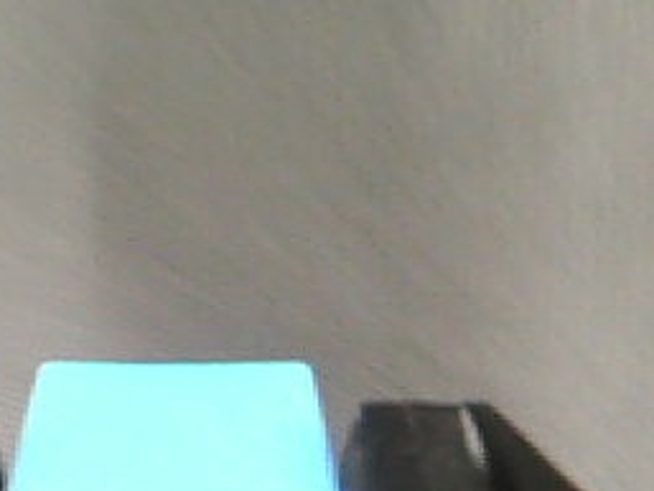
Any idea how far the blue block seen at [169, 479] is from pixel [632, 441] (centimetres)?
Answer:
11.7 centimeters
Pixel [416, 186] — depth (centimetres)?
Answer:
20.1 centimeters
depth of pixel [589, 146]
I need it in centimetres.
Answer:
19.2 centimeters
